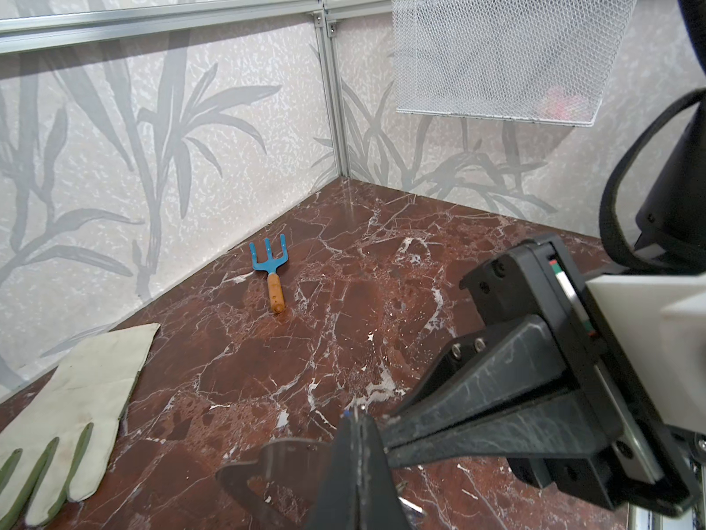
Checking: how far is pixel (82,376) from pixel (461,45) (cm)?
approximately 81.1 centimetres
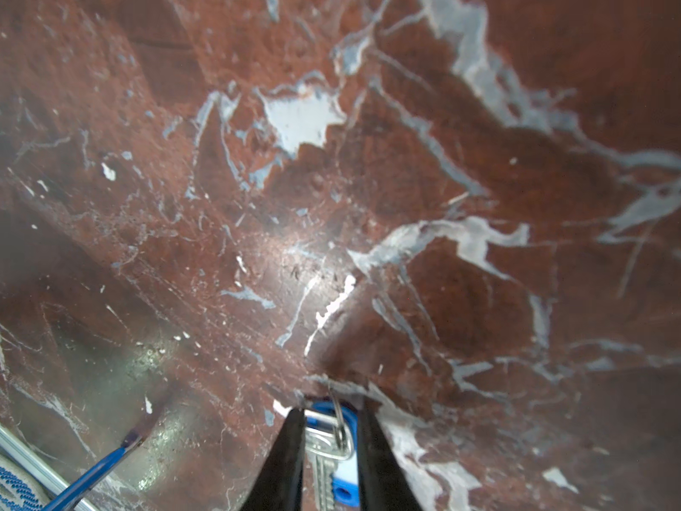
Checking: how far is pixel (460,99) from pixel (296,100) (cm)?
approximately 3.9 centimetres
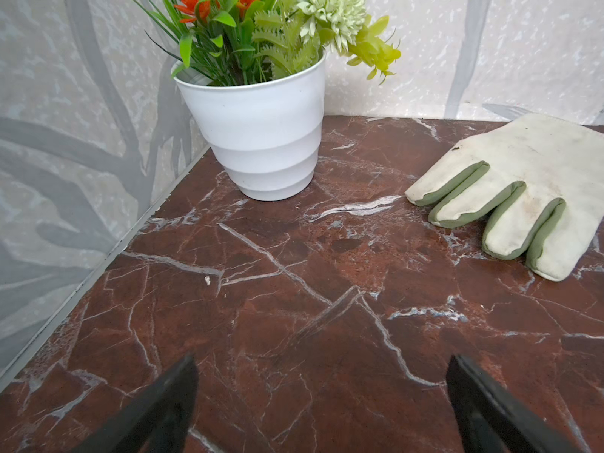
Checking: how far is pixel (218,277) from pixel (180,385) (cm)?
approximately 13.9 centimetres
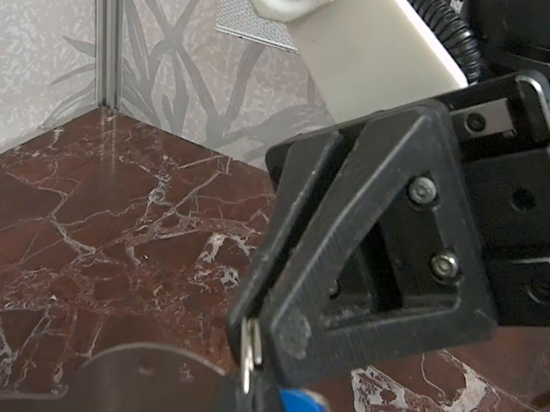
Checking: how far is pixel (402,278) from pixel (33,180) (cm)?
approximately 58.8 centimetres
